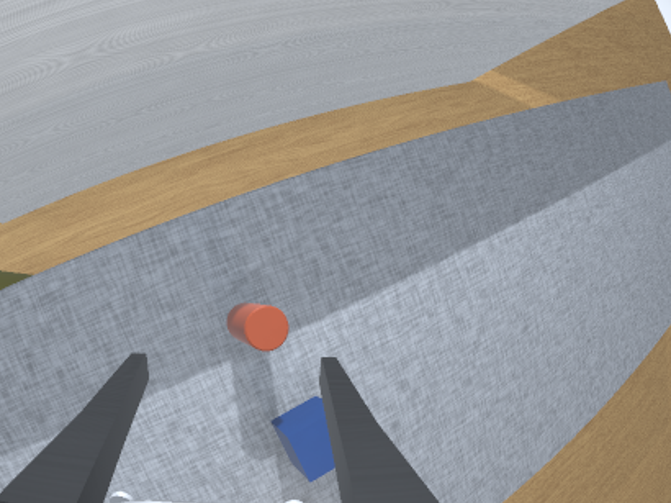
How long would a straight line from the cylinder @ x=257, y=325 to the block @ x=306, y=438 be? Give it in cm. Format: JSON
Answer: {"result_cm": 12.6}
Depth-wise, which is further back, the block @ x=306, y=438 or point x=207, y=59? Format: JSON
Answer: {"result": "point x=207, y=59"}
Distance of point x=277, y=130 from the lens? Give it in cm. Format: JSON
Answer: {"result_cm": 129.1}
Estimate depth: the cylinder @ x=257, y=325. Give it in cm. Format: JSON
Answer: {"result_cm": 35.9}
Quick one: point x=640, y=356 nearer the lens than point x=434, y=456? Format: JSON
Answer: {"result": false}
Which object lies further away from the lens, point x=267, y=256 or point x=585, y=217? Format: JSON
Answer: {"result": "point x=585, y=217"}
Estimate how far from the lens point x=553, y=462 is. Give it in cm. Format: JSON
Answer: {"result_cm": 175.4}
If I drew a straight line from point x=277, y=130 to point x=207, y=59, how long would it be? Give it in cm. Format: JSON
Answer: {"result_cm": 64.2}
